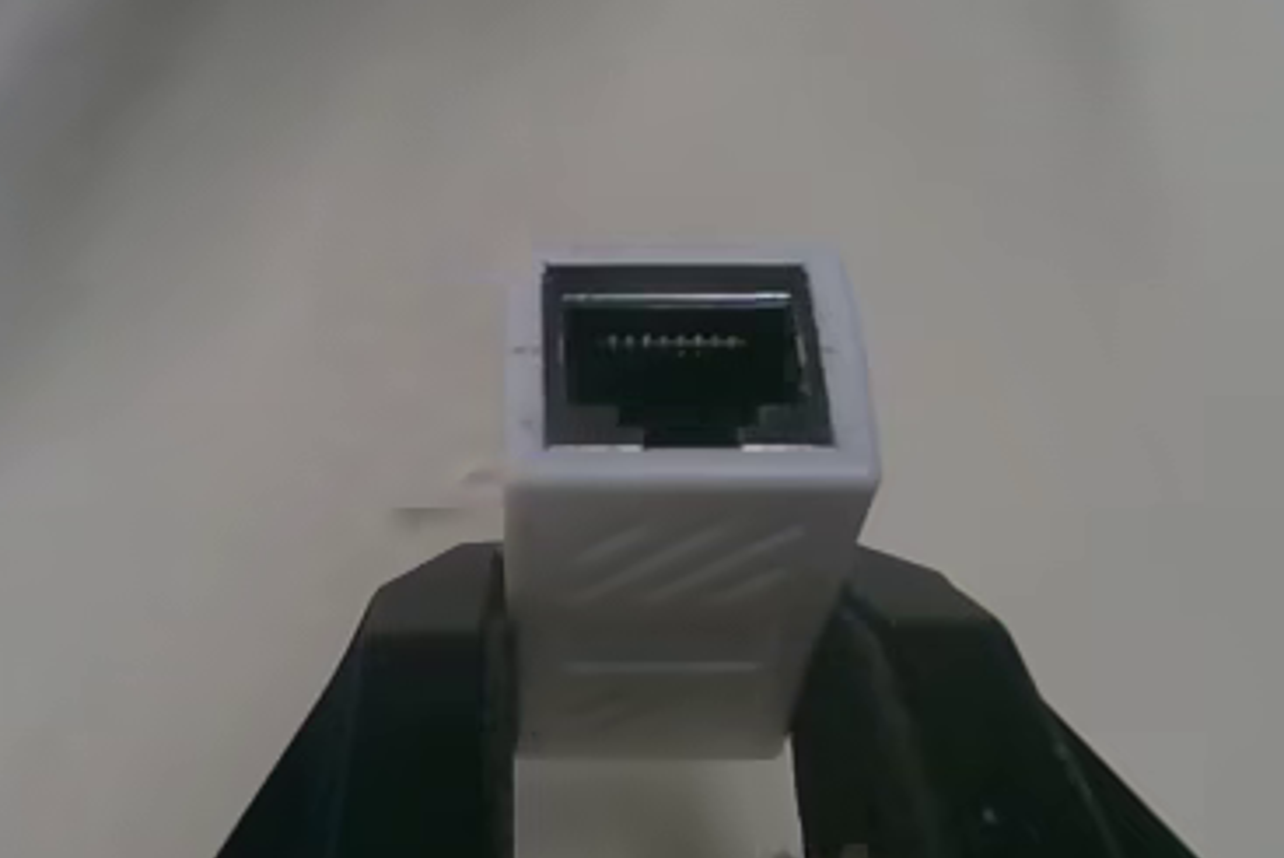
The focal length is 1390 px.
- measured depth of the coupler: 0.08 m.
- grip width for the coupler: 0.02 m.
